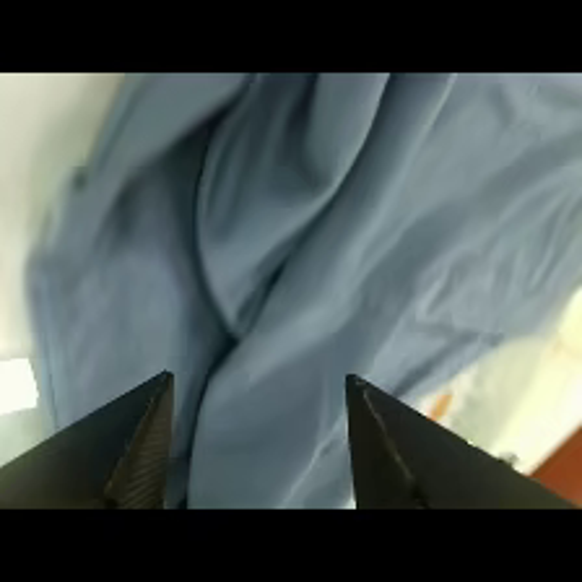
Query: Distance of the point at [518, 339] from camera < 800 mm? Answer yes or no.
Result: yes
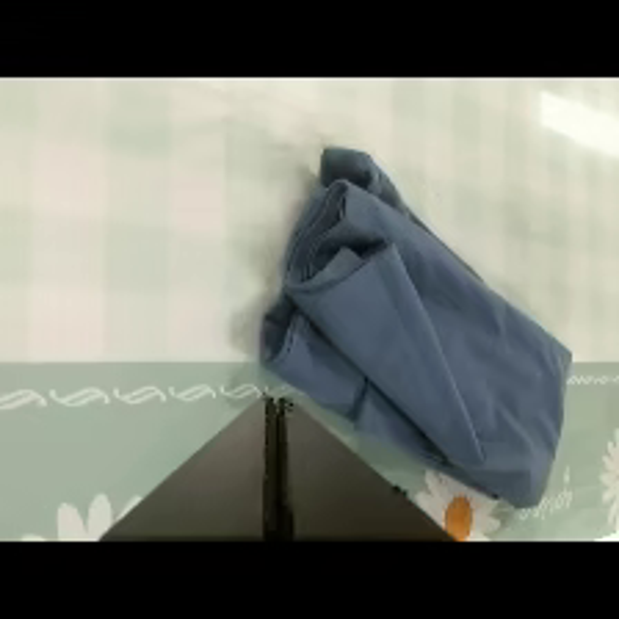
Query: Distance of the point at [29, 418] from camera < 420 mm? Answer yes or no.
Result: yes
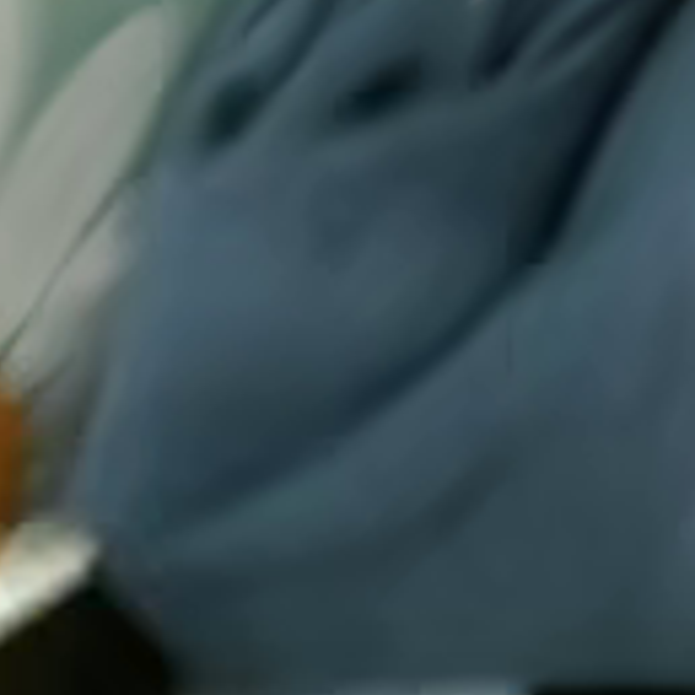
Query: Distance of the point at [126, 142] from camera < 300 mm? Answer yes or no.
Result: yes
